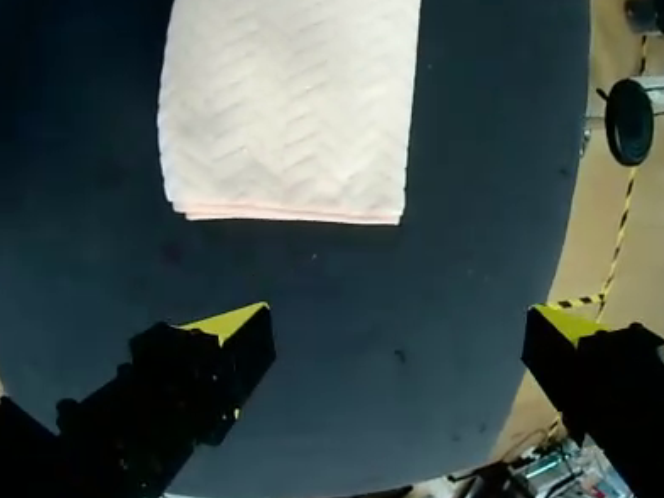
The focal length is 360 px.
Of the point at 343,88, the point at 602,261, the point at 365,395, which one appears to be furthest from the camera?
the point at 602,261

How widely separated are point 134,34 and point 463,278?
375 millimetres

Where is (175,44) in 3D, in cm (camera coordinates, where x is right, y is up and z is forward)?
(-12.7, 14.4, 22.0)

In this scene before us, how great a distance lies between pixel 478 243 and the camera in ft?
1.086

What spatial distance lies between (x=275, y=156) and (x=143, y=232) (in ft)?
0.434

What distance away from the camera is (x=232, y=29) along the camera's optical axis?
0.706 ft

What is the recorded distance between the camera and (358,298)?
0.323m

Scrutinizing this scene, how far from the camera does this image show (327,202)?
0.872 feet

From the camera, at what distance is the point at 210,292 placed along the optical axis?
29.4cm

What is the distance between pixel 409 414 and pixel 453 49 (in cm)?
39.0

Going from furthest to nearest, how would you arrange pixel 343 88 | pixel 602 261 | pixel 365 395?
pixel 602 261 > pixel 365 395 > pixel 343 88

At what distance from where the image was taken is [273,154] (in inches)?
9.65

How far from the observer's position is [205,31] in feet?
0.704

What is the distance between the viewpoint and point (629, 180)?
4.211 ft

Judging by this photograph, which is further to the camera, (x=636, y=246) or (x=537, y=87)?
(x=636, y=246)

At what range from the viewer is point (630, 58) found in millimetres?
1064

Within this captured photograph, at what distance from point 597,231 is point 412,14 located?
157.3 centimetres

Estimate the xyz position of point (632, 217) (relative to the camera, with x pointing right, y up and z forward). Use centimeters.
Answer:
(152.9, 10.0, 135.6)

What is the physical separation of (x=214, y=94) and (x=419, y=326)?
10.94 inches

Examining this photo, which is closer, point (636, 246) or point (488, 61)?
point (488, 61)

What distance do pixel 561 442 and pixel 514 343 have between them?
2177 mm

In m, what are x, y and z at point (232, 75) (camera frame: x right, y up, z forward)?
(-0.075, 0.118, 0.225)

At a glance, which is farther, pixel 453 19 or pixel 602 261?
pixel 602 261
